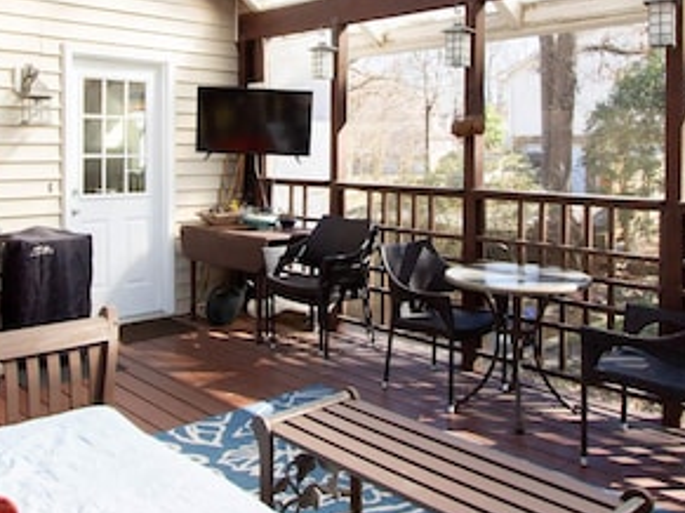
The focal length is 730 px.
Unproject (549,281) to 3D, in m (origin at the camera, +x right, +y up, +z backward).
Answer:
(1.11, -0.11, -4.00)

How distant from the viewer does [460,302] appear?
16.1ft

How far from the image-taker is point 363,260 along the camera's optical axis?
5.29 metres

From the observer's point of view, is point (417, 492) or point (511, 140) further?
point (511, 140)

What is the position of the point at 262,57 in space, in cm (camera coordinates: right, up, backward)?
(-70, 174, -619)

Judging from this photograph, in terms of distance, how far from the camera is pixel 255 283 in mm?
5885

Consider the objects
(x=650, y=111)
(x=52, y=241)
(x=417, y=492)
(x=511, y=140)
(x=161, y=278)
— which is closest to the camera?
(x=417, y=492)

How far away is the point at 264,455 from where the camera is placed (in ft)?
8.32

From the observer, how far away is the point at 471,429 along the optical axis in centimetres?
399

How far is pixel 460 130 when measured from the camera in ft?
15.6

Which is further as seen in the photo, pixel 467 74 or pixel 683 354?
pixel 467 74

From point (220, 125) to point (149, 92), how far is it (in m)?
0.66

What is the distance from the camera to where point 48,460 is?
2.15 m

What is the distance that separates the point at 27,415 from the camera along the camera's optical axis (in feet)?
9.44

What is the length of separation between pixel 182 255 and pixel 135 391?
6.33 ft

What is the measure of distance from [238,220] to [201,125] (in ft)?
2.72

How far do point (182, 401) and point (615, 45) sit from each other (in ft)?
21.7

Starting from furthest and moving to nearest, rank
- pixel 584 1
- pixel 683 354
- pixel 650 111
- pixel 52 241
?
pixel 650 111, pixel 584 1, pixel 52 241, pixel 683 354

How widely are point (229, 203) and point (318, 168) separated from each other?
6.37 ft

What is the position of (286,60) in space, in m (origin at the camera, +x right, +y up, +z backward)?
(-0.58, 2.02, -7.28)

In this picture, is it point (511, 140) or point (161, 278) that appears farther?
point (511, 140)

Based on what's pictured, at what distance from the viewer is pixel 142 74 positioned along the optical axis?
5.78m

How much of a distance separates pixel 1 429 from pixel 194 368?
98.2 inches
